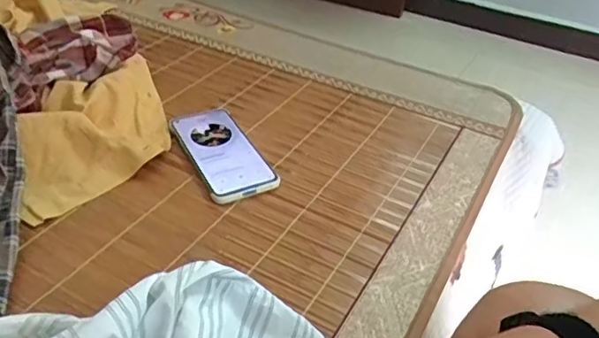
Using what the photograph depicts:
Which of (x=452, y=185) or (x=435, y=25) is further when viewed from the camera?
(x=435, y=25)

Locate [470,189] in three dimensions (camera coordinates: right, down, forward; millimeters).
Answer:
(187, 23, 593)

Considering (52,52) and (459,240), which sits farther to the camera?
(52,52)

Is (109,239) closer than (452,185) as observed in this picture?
Yes

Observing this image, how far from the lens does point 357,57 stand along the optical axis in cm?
81.6

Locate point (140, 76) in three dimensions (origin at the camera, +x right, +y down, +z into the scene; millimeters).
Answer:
(-207, -120, 704)

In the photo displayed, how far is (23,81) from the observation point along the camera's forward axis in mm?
615

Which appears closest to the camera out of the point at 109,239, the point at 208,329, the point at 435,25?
the point at 208,329

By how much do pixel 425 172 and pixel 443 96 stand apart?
0.553 feet

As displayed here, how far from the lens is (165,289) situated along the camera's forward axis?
343mm

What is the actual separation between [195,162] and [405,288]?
0.260 m

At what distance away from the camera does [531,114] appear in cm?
77.9

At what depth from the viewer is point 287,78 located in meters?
0.770

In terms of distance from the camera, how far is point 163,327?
1.096 ft

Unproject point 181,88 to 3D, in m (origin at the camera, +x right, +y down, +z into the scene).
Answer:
(-0.159, -0.109, 0.733)

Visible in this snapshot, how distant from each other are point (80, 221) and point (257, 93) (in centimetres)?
30.3

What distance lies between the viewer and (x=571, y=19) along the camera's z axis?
2028 mm

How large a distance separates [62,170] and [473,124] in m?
0.492

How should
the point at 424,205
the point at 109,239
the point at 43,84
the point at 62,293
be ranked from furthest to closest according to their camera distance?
the point at 43,84 → the point at 424,205 → the point at 109,239 → the point at 62,293

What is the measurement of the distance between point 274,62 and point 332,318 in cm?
45.4

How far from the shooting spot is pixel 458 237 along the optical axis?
1.772ft

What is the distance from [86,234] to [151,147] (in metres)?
0.121

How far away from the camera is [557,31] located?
2139 mm
